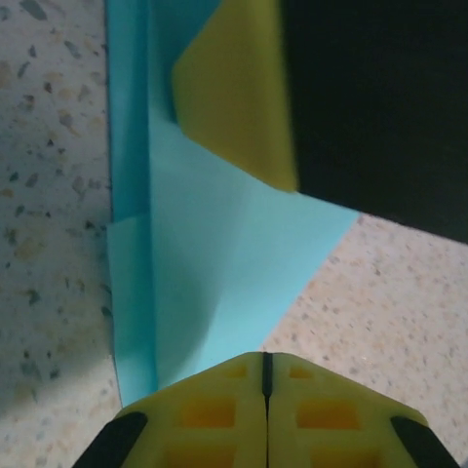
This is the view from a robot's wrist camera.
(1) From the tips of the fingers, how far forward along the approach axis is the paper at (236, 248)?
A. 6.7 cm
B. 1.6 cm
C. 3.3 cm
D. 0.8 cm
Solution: C
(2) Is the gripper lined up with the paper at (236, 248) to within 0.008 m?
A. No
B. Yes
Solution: A
